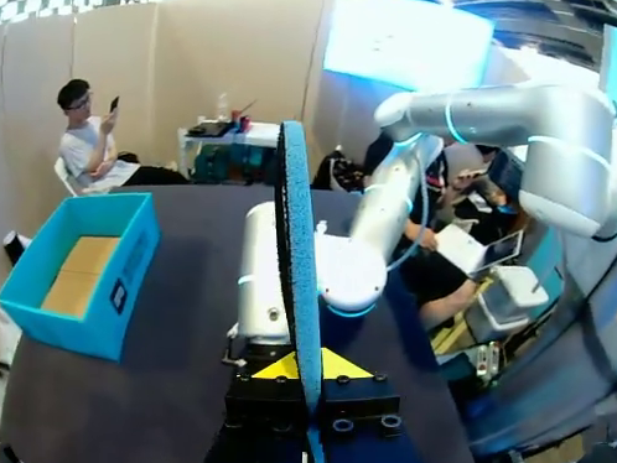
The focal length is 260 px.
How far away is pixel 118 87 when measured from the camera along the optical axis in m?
1.545

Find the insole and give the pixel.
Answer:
(294, 258)

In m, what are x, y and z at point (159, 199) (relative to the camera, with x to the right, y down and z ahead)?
(-0.505, -0.114, 0.782)

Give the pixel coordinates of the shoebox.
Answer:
[81,275]

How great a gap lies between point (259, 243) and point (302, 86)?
1.896m

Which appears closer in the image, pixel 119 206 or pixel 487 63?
pixel 119 206

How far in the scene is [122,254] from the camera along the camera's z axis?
413mm

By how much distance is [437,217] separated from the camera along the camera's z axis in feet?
4.237

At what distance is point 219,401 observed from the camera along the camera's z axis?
0.349m

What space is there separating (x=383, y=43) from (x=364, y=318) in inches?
63.84

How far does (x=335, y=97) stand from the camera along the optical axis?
181.1 cm

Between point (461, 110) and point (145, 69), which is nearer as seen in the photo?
point (461, 110)

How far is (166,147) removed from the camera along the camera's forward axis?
217.6cm

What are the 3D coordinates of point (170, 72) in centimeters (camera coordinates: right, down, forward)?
(-121.2, -142.5, 176.2)

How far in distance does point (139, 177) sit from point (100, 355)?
1284 mm

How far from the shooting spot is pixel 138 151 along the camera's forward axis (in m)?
2.054

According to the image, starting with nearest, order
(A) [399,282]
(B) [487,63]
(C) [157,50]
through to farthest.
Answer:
(A) [399,282] → (B) [487,63] → (C) [157,50]

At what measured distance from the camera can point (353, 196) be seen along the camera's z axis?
98.6 cm

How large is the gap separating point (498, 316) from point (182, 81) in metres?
2.956
